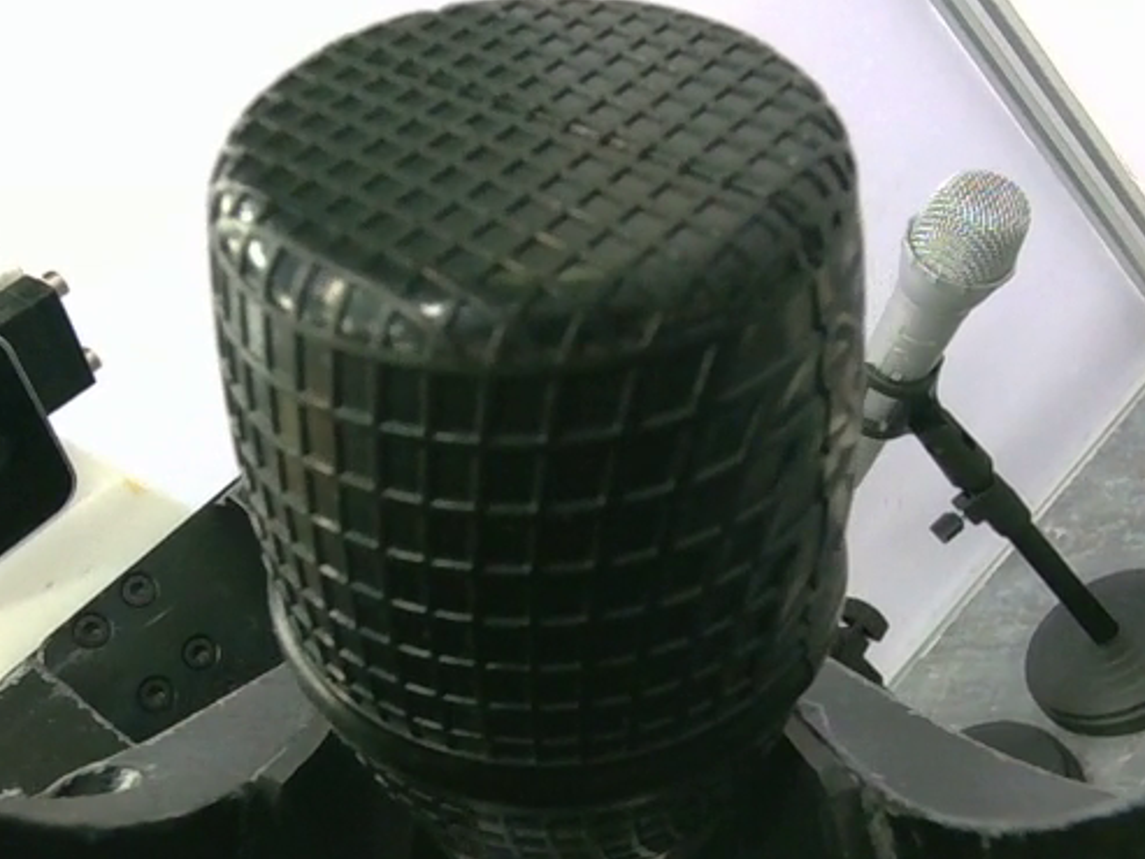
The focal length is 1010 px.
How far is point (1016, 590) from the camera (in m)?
0.683
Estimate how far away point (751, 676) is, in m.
0.067
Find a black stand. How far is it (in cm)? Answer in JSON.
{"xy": [1127, 637], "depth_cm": 56.1}
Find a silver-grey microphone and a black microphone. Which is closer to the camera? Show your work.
Silver-grey microphone: pixel (969, 228), depth ≈ 41.0 cm
Black microphone: pixel (537, 240), depth ≈ 5.0 cm
Comparison: 5.0 < 41.0
Answer: black microphone
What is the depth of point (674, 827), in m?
0.079
